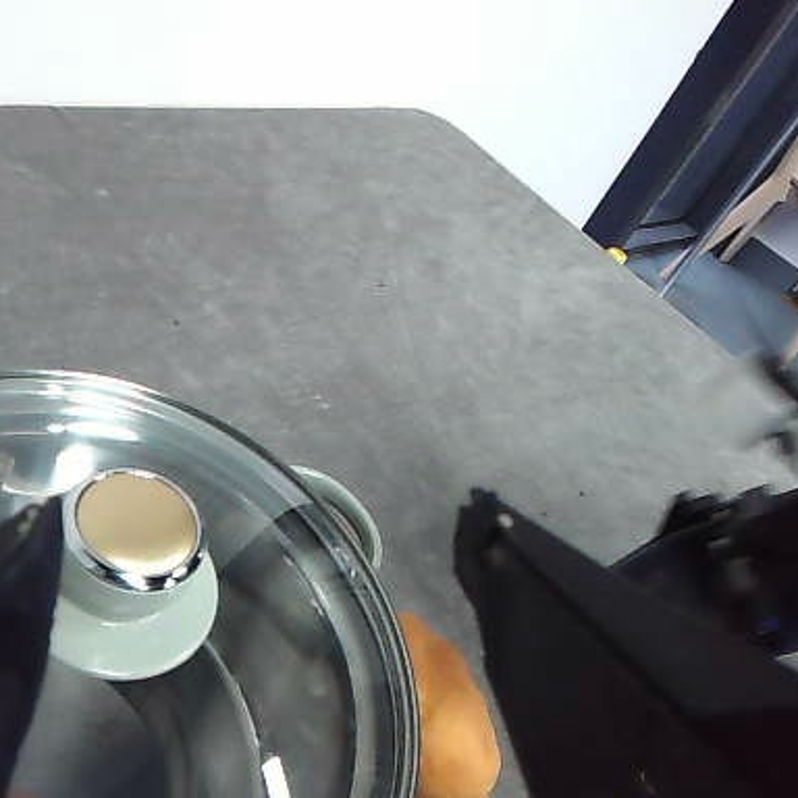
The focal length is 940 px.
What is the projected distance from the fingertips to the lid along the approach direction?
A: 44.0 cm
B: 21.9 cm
B
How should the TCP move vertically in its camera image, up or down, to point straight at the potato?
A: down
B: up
A
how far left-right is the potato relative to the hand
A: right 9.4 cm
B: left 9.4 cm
A
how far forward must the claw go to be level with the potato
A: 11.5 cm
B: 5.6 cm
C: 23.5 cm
C
